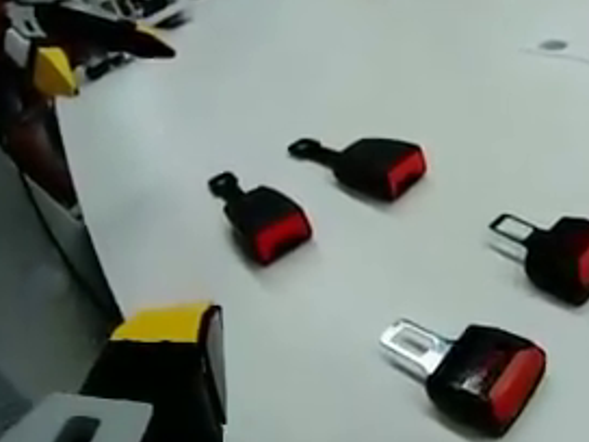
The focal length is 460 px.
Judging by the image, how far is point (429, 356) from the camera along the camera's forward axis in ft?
0.806

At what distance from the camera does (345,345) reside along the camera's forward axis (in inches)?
10.89

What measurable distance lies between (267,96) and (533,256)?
47.3 cm

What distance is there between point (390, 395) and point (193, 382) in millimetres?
174

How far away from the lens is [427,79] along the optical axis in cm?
55.1

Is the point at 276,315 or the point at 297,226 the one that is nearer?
the point at 276,315

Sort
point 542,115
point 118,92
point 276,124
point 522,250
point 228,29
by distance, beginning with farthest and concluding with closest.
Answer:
point 228,29 > point 118,92 > point 276,124 > point 542,115 > point 522,250

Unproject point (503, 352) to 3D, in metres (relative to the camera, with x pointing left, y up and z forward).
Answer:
(-0.096, -0.069, 0.204)

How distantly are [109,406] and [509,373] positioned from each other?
181mm

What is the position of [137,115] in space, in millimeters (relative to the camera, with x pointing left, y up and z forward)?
(269, 155, 724)

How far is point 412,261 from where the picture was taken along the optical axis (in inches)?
12.37

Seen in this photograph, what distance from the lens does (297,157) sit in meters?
0.476

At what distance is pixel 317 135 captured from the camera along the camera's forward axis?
50.5cm

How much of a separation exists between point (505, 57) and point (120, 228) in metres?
0.531

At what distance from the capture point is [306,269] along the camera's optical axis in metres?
0.340

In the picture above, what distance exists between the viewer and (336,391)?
25.3cm

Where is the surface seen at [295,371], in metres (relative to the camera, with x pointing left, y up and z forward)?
(0.004, -0.091, 0.271)

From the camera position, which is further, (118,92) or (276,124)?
(118,92)

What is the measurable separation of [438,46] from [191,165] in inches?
16.15

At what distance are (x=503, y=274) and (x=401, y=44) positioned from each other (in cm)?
51.7

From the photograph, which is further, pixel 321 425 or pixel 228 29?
pixel 228 29

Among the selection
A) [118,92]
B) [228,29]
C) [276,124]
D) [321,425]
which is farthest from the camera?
[228,29]

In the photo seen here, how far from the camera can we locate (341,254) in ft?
1.127
